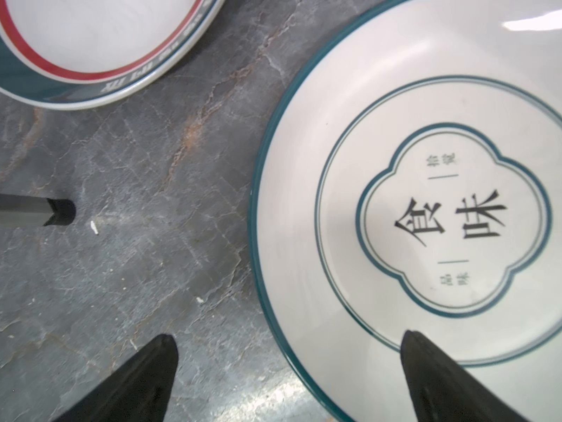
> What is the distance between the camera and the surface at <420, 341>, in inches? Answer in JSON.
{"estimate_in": 3.2}
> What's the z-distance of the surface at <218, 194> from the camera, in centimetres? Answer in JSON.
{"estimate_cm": 14.0}
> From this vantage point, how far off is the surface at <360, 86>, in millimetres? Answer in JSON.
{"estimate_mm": 123}
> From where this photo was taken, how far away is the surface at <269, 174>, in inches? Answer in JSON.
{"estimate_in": 5.1}
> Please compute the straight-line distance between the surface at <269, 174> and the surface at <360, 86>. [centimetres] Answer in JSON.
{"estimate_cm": 6.5}
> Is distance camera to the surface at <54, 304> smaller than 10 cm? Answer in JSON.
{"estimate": false}
